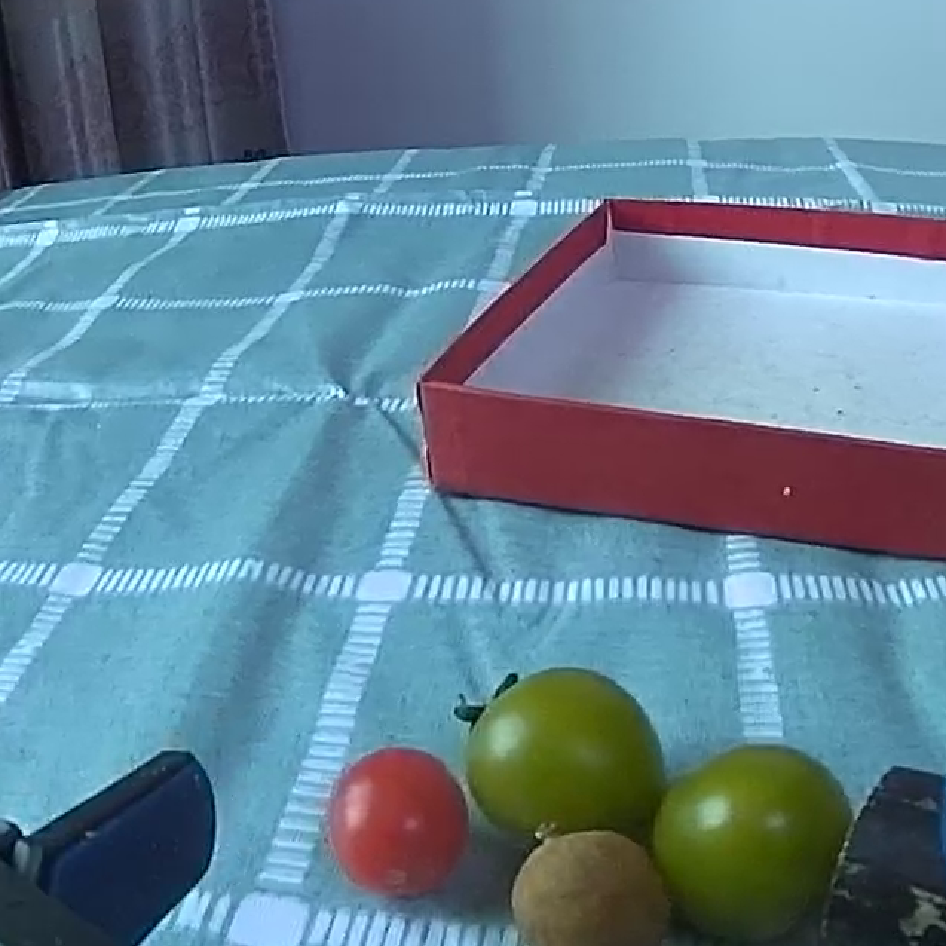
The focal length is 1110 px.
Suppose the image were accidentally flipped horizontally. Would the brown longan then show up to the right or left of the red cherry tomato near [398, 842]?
left
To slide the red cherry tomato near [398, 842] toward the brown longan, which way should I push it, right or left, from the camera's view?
right
